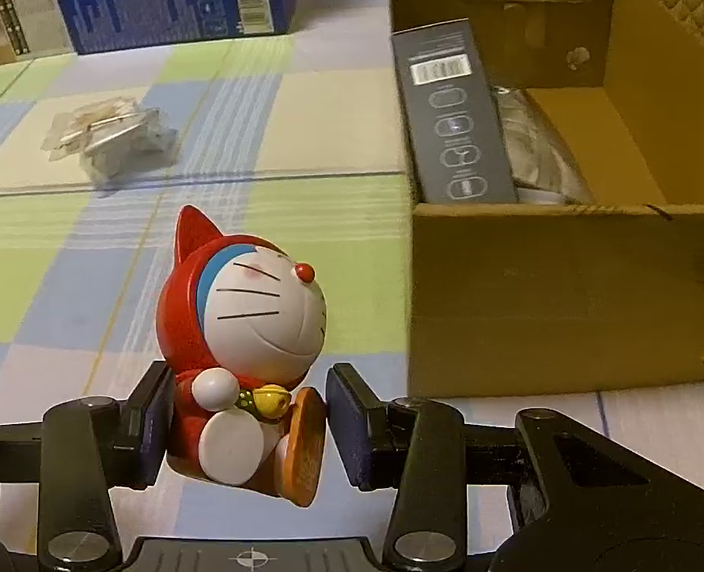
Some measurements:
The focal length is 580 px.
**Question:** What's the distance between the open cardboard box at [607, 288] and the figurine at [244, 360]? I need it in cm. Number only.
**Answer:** 18.6

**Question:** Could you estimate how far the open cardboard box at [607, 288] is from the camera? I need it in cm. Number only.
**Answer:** 24.9

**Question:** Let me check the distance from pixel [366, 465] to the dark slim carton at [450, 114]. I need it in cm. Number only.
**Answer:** 20.7

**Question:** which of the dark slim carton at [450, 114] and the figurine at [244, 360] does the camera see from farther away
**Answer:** dark slim carton

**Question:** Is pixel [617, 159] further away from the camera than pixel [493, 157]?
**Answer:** Yes

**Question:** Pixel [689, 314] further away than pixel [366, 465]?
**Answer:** Yes

